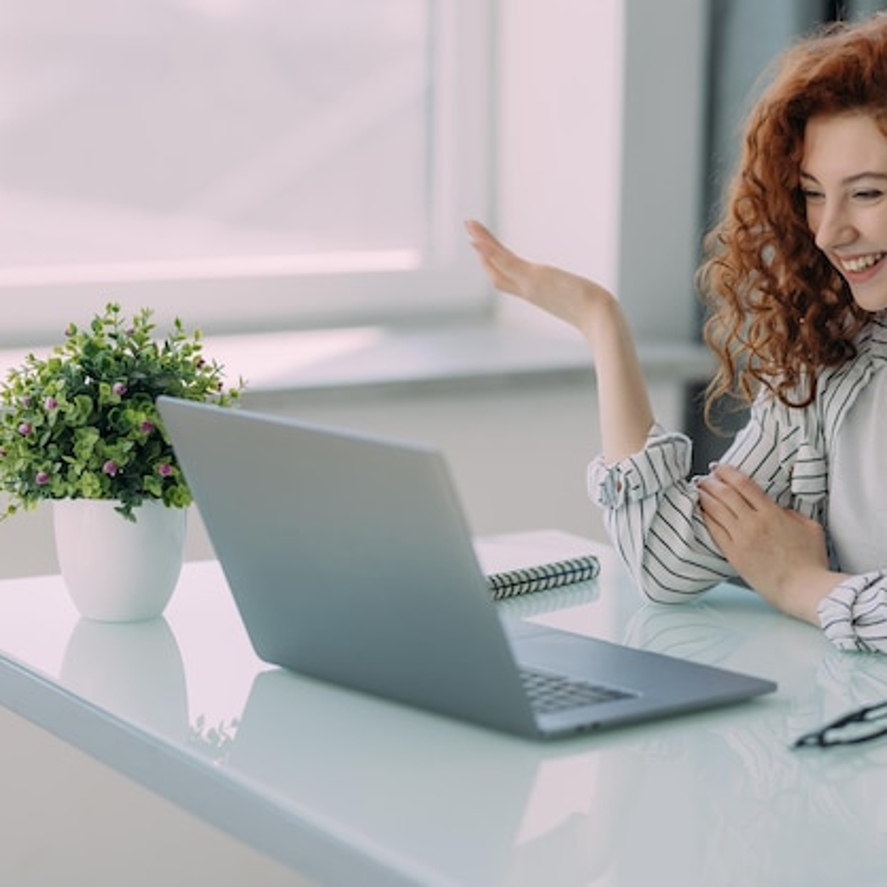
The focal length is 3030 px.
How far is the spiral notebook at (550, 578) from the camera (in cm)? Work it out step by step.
Endpoints: (488, 589), (600, 566)
Actual span ≈ 11.2 cm
Span in the image = √((600 − 488)² + (589 − 566)²) = 114 px
Distance = focal length × actual span / span in the image = 3030 × 11.2 / 114 = 297.7 cm
